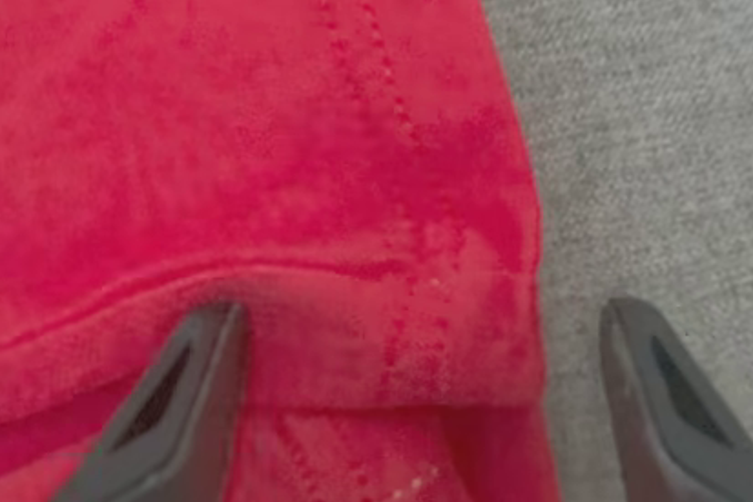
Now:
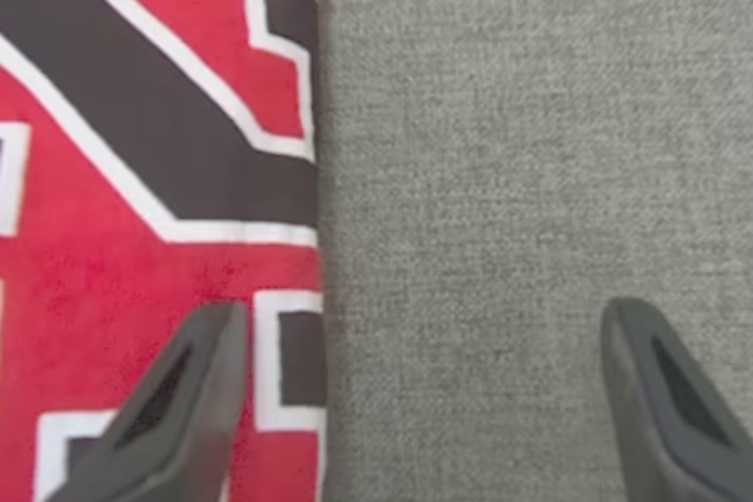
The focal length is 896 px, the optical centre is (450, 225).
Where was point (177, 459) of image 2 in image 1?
on the gripper
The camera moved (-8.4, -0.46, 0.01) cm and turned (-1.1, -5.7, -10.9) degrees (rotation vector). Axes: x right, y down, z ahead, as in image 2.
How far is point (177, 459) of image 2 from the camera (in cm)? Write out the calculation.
In image 1: it moves with the camera, so can't triangulate
Depth by eye ~ 8.1 cm
